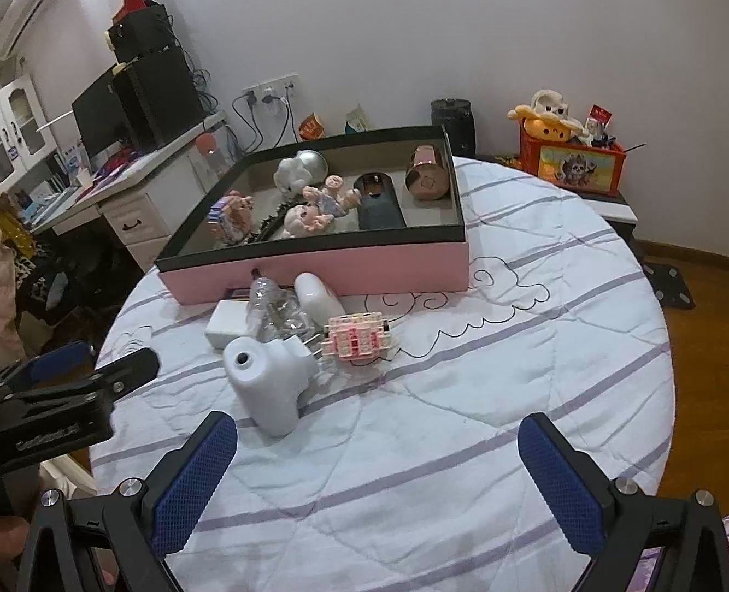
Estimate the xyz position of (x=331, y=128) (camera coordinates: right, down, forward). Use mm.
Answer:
(-126, -642, 1171)

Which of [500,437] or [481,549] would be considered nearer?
[481,549]

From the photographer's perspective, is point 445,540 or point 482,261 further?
point 482,261

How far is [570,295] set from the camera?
0.227 meters

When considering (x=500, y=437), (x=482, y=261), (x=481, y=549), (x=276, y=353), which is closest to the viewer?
(x=481, y=549)

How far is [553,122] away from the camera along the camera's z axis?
0.728 m

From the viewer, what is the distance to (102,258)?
1347 mm

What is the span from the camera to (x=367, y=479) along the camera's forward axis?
0.168 m

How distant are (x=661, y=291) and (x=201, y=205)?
60.46 inches

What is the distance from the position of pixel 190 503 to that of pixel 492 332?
8.08 inches

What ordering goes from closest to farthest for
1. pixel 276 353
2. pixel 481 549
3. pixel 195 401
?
1. pixel 481 549
2. pixel 276 353
3. pixel 195 401

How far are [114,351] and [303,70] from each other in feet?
3.760

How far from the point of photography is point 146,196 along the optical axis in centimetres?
88.7

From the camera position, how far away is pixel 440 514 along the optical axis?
145 millimetres

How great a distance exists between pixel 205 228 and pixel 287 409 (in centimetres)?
26.3

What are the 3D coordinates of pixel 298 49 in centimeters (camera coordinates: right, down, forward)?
(-24.1, -88.9, 95.9)

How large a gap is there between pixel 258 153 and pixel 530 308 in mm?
398

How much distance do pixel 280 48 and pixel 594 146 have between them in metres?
1.115

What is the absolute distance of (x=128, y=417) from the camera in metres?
0.225

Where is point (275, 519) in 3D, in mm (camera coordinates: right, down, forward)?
(-53, 126, 157)

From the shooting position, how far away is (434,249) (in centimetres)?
23.2

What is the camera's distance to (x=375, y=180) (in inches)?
14.68

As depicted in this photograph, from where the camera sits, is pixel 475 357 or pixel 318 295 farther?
pixel 318 295
